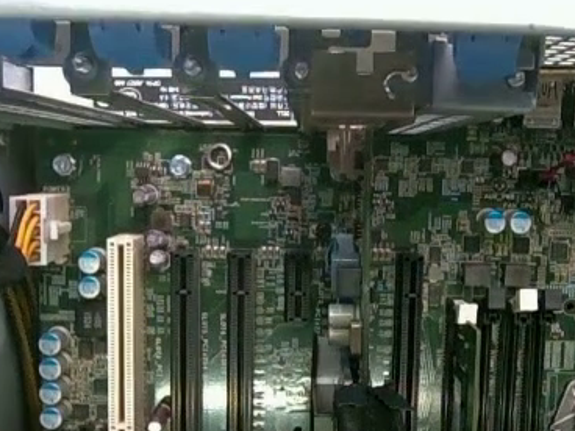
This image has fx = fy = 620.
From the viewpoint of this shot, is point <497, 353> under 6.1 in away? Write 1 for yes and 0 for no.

0

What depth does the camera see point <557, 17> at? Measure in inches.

2.9

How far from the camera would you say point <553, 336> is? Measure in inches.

8.9

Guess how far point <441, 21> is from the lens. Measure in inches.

2.9

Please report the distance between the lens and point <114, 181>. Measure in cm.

22.9

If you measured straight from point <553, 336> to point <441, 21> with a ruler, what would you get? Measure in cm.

18.7

